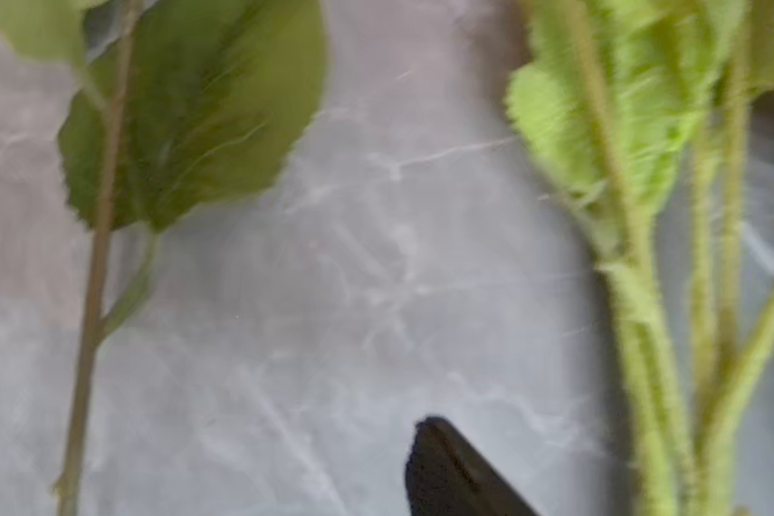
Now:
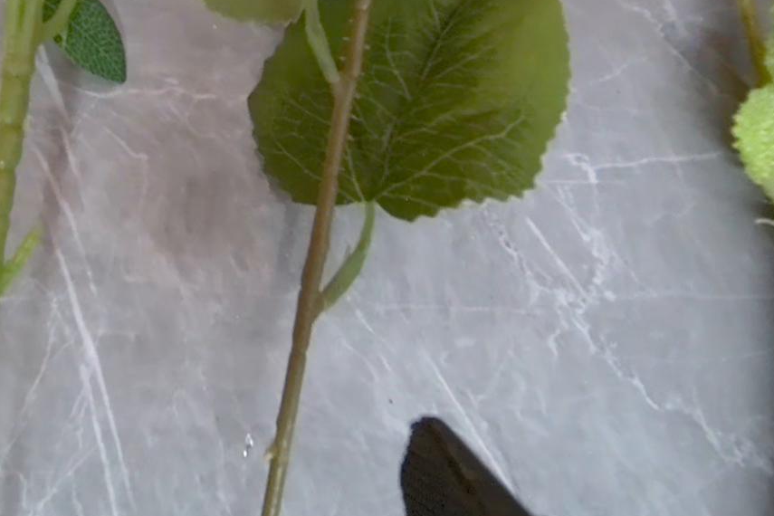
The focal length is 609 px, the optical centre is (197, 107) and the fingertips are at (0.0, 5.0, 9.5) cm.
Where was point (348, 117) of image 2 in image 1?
[119, 140]
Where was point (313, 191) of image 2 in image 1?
[101, 216]
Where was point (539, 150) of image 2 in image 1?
[284, 150]
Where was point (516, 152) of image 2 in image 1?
[254, 154]
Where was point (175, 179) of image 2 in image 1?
out of view
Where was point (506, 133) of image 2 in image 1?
[247, 137]
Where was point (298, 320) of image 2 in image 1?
[84, 351]
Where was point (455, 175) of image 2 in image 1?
[196, 182]
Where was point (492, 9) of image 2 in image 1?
[257, 22]
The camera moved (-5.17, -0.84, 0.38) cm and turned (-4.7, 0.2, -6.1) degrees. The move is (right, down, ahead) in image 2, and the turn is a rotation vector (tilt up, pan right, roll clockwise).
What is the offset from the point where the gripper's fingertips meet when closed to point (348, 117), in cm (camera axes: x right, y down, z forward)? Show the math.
Same point in image 1: (119, 140)
Lens distortion: small
With the camera's turn undone = (119, 140) rotated by (4.7, -0.2, 6.1) degrees = (116, 82)
Disparity in x = 116 - 348 = -232 px
Pixels from centre = 116 - 197 = -81 px
Depth = (focal length * move right - pixels from centre * move ahead) / disparity = (609 * (-5.17) - (-81) * 0.38) / (-232) = (-3148.53 - (-30.78)) / (-232) = -3117.75 / (-232) = 13.4 cm
Right of the camera = (x - centre x) * depth / focal length = (348 - 197) * 13.4 / 609 = 3.3 cm
Down from the camera = (y - centre y) * depth / focal length = (117 - 107) * 13.4 / 609 = 0.2 cm
From the fingertips = (right, down, depth) - fingertips = (3.3, 0.2, 13.4) - (0.0, 5.0, 9.5) = (3.3, -4.8, 3.9) cm
Between the fingers? no
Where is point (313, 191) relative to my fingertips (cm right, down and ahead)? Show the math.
Same point in image 1: (101, 216)
Lens distortion: small
With the camera's turn undone = (101, 216) rotated by (4.7, -0.2, 6.1) degrees = (92, 154)
Disparity in x = 92 - 313 = -221 px
Pixels from centre = 92 - 197 = -105 px
Depth = (focal length * move right - pixels from centre * move ahead) / disparity = (609 * (-5.17) - (-105) * 0.38) / (-221) = (-3148.53 - (-39.9)) / (-221) = -3108.63 / (-221) = 14.1 cm
Right of the camera = (x - centre x) * depth / focal length = (313 - 197) * 14.1 / 609 = 2.7 cm
Down from the camera = (y - centre y) * depth / focal length = (191 - 107) * 14.1 / 609 = 1.9 cm
From the fingertips = (right, down, depth) - fingertips = (2.7, 1.9, 14.1) - (0.0, 5.0, 9.5) = (2.7, -3.1, 4.6) cm
Between the fingers? no
